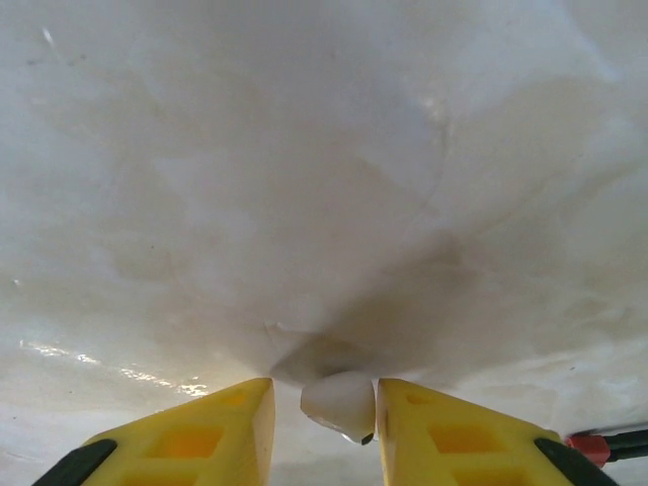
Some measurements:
Question: Which is closest to the camera between the surface at (338, 272) and the surface at (259, 73)? Reply in plain English.
Answer: That's the surface at (259, 73).

Question: From the camera, how far is the loose earbud seen at (339, 403)? Round it. Reply in plain English.
Answer: Maybe 0.09 m.

Question: Check whether the surface at (351, 356) lies at a greater depth than the surface at (45, 255). True or false?
Answer: true

Question: Range to the surface at (381, 314)? Round it. Reply in plain English.
Answer: It's about 0.08 m away.

Question: How much is the distance from the surface at (223, 180) to the loose earbud seen at (339, 403)? Round it. Reply in plain English.
Answer: Around 0.06 m.

Question: Distance of the surface at (550, 362) from the lens? Round it. Reply in plain English.
Answer: I'd say 0.10 m.

Question: Distance of the surface at (223, 180) from the lens? Round it. Reply in plain English.
Answer: Roughly 0.06 m.

